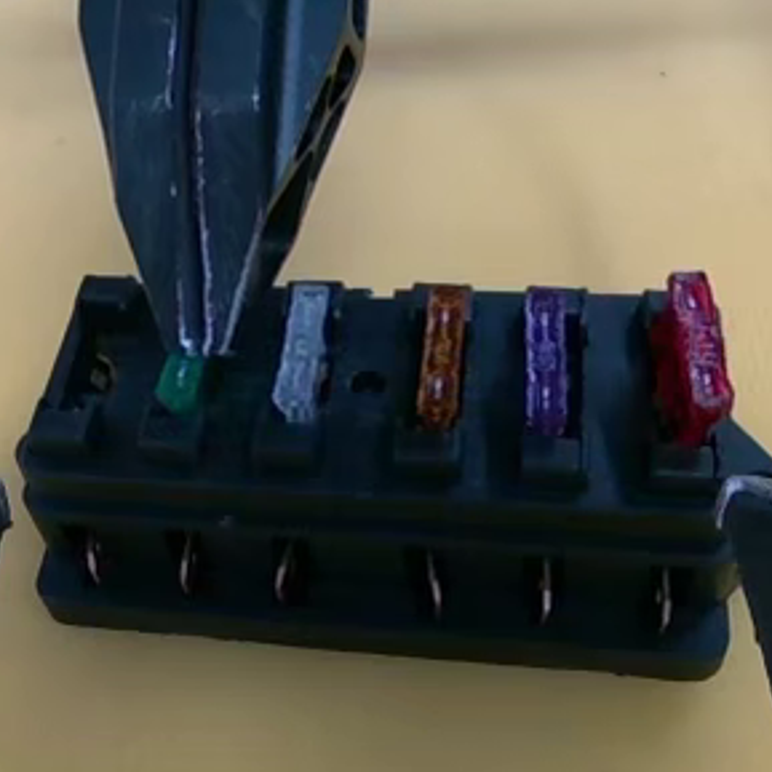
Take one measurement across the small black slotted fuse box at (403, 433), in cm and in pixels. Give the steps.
Physical size ≈ 4.9 cm
Opposite edges: (403, 292), (403, 653)
Size in the image = 653 - 292 = 361 px
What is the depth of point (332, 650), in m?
0.148
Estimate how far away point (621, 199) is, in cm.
19.0
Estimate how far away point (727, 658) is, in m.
0.141
